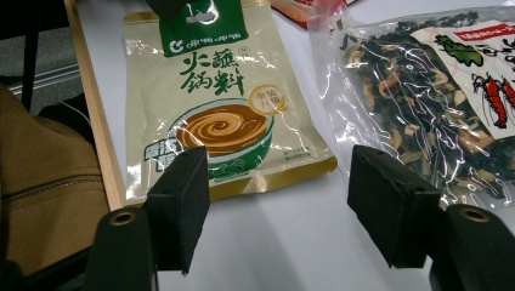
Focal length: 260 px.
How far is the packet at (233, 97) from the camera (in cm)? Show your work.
Real size ≈ 13.0 cm
Edges: (128, 104), (302, 94)
Size in pixels = sqrt((302 - 128)^2 + (104 - 94)^2) = 174 px
Depth = focal length * real size / size in pixels = 260 * 13.0 / 174 = 19.4 cm
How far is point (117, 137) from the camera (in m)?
0.184
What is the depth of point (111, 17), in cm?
25.3
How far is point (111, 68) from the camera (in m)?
0.218
